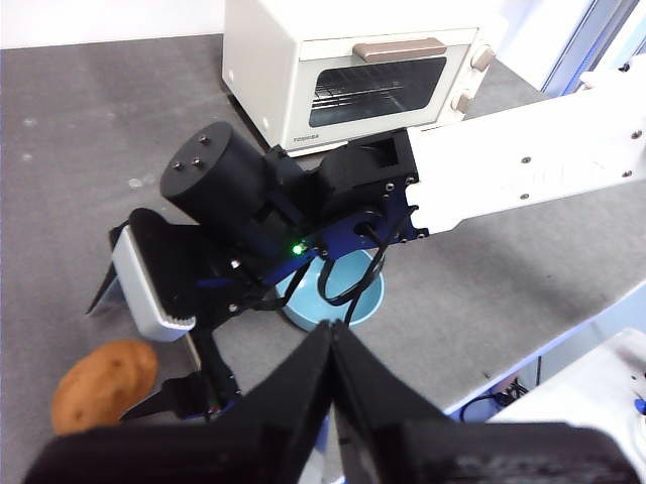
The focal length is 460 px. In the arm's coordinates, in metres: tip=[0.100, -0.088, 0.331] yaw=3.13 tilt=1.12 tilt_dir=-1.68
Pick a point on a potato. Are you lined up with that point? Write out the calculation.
Potato: at (105, 385)
Going straight down, the gripper lands: below the picture
Error right in the picture ≈ -0.133 m
Error up in the picture ≈ 0.107 m
Picture right, in the arm's axes = (cos(yaw), sin(yaw)) = (cos(3.13), sin(3.13)) = (-1.000, 0.012)
Picture up, in the arm's axes = (-sin(yaw), cos(yaw)) = (-0.012, -1.000)
Move = error right × picture right + error up × picture up = -0.133 × (-1.000, 0.012) + 0.107 × (-0.012, -1.000) = (0.132, -0.109) m
Target = tip + move = (0.100, -0.088) + (0.132, -0.109) = (0.232, -0.197) m
Length of the move = √(0.132² + (-0.109)²) = 0.171 m
Lined up (within 0.02 m)? 0.171 ≥ 0.02, so no
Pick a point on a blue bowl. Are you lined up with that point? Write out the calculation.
Blue bowl: at (349, 270)
Going straight down, the gripper lands: below the picture
Error right in the picture ≈ 0.078 m
Error up in the picture ≈ 0.279 m
Picture right, in the arm's axes = (cos(yaw), sin(yaw)) = (cos(3.13), sin(3.13)) = (-1.000, 0.012)
Picture up, in the arm's axes = (-sin(yaw), cos(yaw)) = (-0.012, -1.000)
Move = error right × picture right + error up × picture up = 0.078 × (-1.000, 0.012) + 0.279 × (-0.012, -1.000) = (-0.081, -0.278) m
Target = tip + move = (0.100, -0.088) + (-0.081, -0.278) = (0.019, -0.366) m
Length of the move = √((-0.081)² + (-0.278)²) = 0.290 m
Lined up (within 0.02 m)? 0.290 ≥ 0.02, so no
